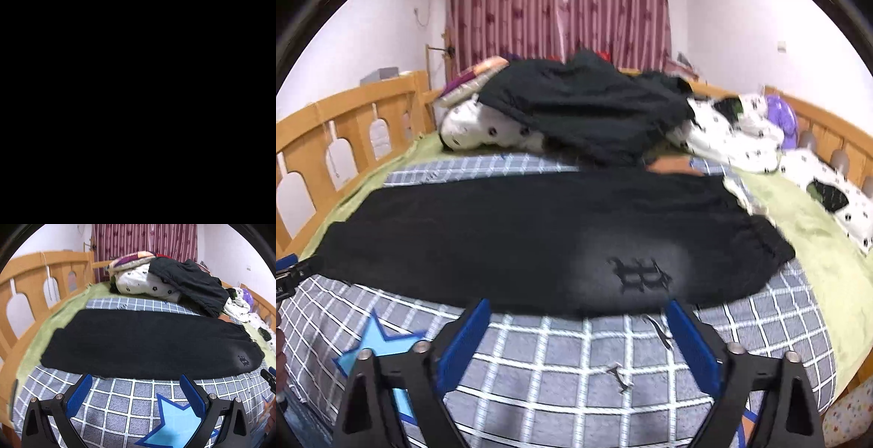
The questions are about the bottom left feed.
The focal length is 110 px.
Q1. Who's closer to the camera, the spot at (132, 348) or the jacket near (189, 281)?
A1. The spot at (132, 348) is the nearer one.

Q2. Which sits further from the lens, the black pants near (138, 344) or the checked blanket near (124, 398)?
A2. the black pants

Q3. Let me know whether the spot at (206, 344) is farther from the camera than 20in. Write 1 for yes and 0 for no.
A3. 0

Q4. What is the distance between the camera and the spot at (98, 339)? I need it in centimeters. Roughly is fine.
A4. I'd estimate 28cm.

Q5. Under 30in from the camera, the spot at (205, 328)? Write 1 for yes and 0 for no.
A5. 1

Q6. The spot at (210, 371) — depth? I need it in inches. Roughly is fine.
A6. 9in from the camera.

